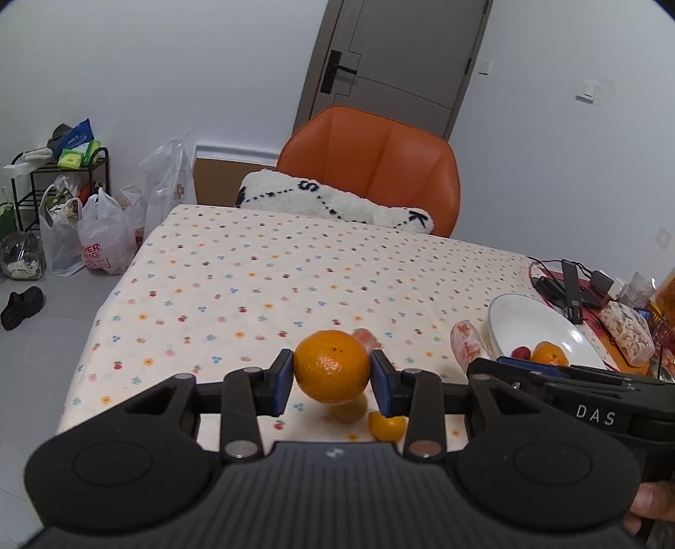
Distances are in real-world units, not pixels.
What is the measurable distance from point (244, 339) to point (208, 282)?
0.273 ft

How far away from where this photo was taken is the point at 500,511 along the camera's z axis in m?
0.038

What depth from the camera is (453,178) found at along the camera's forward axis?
735mm

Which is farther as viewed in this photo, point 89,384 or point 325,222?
point 325,222

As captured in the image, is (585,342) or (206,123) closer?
(585,342)

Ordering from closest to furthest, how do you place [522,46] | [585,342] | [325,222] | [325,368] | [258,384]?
1. [258,384]
2. [325,368]
3. [585,342]
4. [325,222]
5. [522,46]

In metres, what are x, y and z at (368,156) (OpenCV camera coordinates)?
(0.092, -0.343, 0.799)

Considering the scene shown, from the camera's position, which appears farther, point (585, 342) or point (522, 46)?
point (522, 46)

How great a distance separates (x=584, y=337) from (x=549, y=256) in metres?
0.868

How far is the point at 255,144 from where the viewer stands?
4.931ft

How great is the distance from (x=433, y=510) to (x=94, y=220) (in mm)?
1446

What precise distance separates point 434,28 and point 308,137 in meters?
1.273

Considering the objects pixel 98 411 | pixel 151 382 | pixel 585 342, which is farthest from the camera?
pixel 585 342

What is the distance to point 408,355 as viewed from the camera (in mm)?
289

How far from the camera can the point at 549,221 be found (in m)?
1.018

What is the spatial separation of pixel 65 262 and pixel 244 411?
5.414 ft

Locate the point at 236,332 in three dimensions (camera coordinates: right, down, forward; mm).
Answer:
(-84, 42, 258)

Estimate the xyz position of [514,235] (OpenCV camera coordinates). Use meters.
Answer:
(0.788, -0.209, 1.206)

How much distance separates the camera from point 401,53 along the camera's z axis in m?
1.313

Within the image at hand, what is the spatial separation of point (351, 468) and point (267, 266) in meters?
0.309

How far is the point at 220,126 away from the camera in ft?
4.573

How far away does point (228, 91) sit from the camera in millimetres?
1292

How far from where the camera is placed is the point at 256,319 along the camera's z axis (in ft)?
0.913
